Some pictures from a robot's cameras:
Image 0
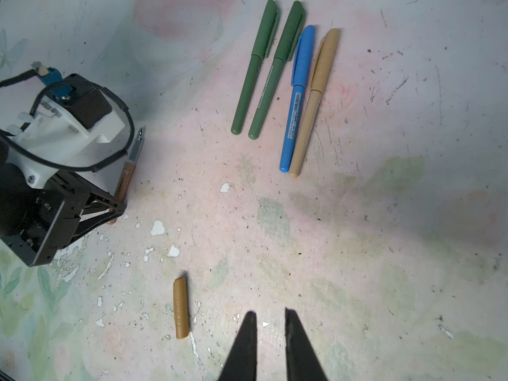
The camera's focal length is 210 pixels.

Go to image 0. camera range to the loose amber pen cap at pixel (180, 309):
0.23 m
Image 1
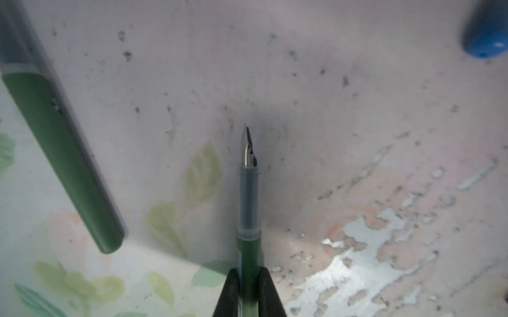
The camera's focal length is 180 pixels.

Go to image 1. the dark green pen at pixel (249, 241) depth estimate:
0.08 m
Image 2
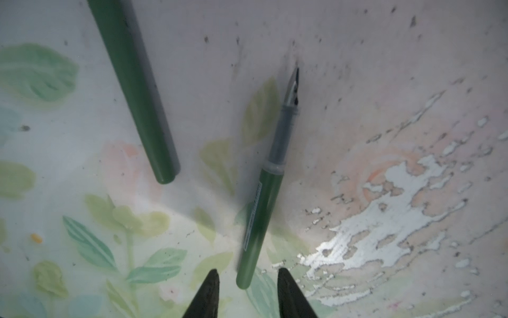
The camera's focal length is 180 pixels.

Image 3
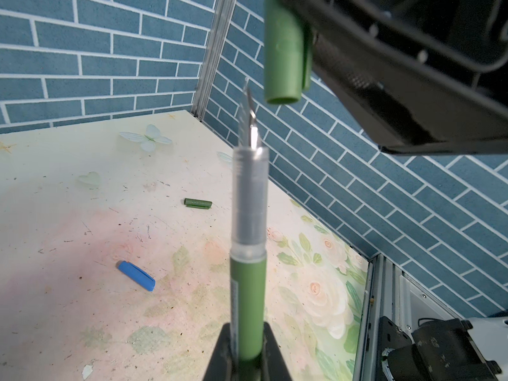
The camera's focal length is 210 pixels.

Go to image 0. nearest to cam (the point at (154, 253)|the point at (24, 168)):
the point at (24, 168)
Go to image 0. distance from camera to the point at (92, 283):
0.30 m
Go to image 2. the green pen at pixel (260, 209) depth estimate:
0.10 m
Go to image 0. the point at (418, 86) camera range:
0.18 m
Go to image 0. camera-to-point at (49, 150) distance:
0.19 m
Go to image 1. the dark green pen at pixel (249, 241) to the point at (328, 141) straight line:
0.05 m
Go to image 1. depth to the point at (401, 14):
0.06 m
